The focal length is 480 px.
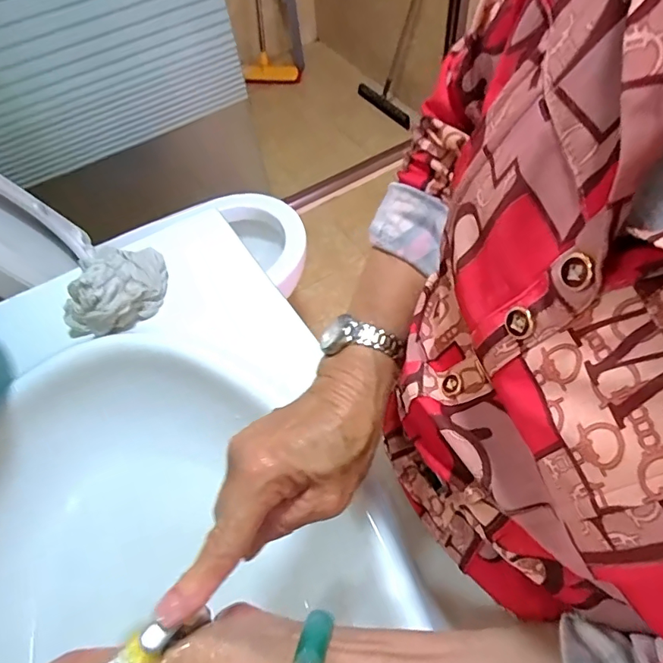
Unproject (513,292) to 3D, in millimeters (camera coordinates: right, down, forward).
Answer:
(71, -15, 187)

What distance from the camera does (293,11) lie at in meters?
2.11

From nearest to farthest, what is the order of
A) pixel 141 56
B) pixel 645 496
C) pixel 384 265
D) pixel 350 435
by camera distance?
pixel 645 496 < pixel 350 435 < pixel 384 265 < pixel 141 56

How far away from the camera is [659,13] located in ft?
0.40

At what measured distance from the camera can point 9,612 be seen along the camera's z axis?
1.292 ft

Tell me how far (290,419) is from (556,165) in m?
0.17

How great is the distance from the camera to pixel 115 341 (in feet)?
1.55

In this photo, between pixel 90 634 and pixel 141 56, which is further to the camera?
pixel 141 56

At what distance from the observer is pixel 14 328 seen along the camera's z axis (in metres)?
0.55

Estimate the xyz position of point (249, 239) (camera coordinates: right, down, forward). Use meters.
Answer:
(-0.205, -0.232, 1.204)

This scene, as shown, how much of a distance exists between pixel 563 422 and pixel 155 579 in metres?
0.42

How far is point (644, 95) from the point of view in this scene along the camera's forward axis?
121mm

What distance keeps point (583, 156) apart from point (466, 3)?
5.053 feet

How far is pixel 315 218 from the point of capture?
1664 mm

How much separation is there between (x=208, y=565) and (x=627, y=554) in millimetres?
177

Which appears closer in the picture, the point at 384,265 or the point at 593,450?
the point at 593,450

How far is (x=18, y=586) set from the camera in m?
0.41

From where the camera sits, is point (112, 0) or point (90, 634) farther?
point (112, 0)

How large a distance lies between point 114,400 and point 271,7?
6.800 feet

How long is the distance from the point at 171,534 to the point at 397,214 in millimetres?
369

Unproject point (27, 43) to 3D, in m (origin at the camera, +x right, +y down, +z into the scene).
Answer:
(-0.608, -0.576, 0.957)

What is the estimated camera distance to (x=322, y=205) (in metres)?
1.67

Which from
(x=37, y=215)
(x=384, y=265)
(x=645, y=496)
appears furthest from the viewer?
(x=37, y=215)
